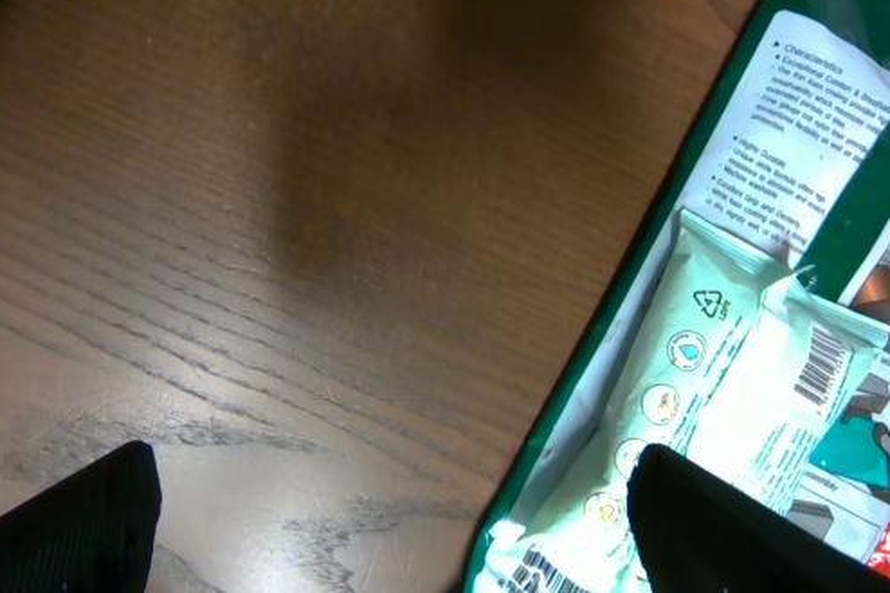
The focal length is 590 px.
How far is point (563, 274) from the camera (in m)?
0.21
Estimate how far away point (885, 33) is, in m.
0.20
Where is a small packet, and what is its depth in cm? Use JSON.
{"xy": [752, 352], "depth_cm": 18.6}
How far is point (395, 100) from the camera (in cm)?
19.6
